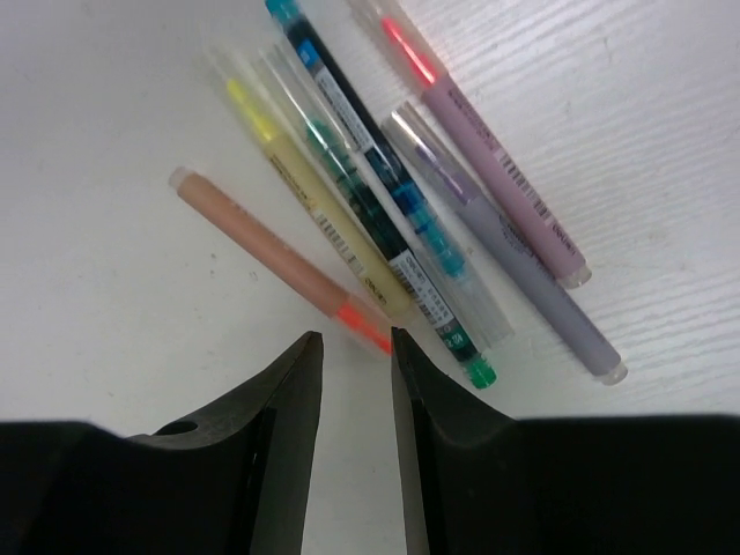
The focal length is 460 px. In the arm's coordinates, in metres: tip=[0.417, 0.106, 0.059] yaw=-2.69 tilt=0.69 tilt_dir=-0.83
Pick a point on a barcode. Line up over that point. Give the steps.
Barcode: pixel (325, 224)
Spot straight below the gripper: (375, 316)
Gap right in the image ≈ -0.017 m
Gap up in the image ≈ 0.035 m
Image right, in the arm's axes = (cos(yaw), sin(yaw)) = (cos(-2.69), sin(-2.69)) = (-0.900, -0.436)
Image up, in the arm's axes = (-sin(yaw), cos(yaw)) = (0.436, -0.900)
Move = gap right * image right + gap up * image up = -0.017 * (-0.900, -0.436) + 0.035 * (0.436, -0.900) = (0.031, -0.024) m
New position = tip + move = (0.417, 0.106) + (0.031, -0.024) = (0.448, 0.082) m
Distance to move = sqrt(0.031^2 + (-0.024)^2) = 0.039 m
Already lined up (within 0.02 m)? 0.039 >= 0.02, so no
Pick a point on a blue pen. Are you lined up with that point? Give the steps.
Blue pen: pixel (368, 139)
Spot straight below the gripper: (375, 316)
Gap right in the image ≈ 0.000 m
Gap up in the image ≈ 0.064 m
Image right, in the arm's axes = (cos(yaw), sin(yaw)) = (cos(-2.69), sin(-2.69)) = (-0.900, -0.436)
Image up, in the arm's axes = (-sin(yaw), cos(yaw)) = (0.436, -0.900)
Move = gap right * image right + gap up * image up = 0.000 * (-0.900, -0.436) + 0.064 * (0.436, -0.900) = (0.028, -0.058) m
New position = tip + move = (0.417, 0.106) + (0.028, -0.058) = (0.445, 0.048) m
Distance to move = sqrt(0.028^2 + (-0.058)^2) = 0.064 m
Lined up (within 0.02 m)? 0.064 >= 0.02, so no
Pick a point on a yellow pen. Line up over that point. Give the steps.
Yellow pen: pixel (273, 139)
Spot straight below the gripper: (375, 316)
Gap right in the image ≈ -0.035 m
Gap up in the image ≈ 0.066 m
Image right, in the arm's axes = (cos(yaw), sin(yaw)) = (cos(-2.69), sin(-2.69)) = (-0.900, -0.436)
Image up, in the arm's axes = (-sin(yaw), cos(yaw)) = (0.436, -0.900)
Move = gap right * image right + gap up * image up = -0.035 * (-0.900, -0.436) + 0.066 * (0.436, -0.900) = (0.060, -0.044) m
New position = tip + move = (0.417, 0.106) + (0.060, -0.044) = (0.477, 0.062) m
Distance to move = sqrt(0.060^2 + (-0.044)^2) = 0.074 m
Already lined up (within 0.02 m)? 0.074 >= 0.02, so no
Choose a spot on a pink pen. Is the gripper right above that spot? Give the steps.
Pink pen: pixel (389, 26)
Spot straight below the gripper: (375, 316)
Gap right in the image ≈ 0.007 m
Gap up in the image ≈ 0.100 m
Image right, in the arm's axes = (cos(yaw), sin(yaw)) = (cos(-2.69), sin(-2.69)) = (-0.900, -0.436)
Image up, in the arm's axes = (-sin(yaw), cos(yaw)) = (0.436, -0.900)
Move = gap right * image right + gap up * image up = 0.007 * (-0.900, -0.436) + 0.100 * (0.436, -0.900) = (0.037, -0.093) m
New position = tip + move = (0.417, 0.106) + (0.037, -0.093) = (0.454, 0.013) m
Distance to move = sqrt(0.037^2 + (-0.093)^2) = 0.100 m
Lined up (within 0.02 m)? 0.100 >= 0.02, so no
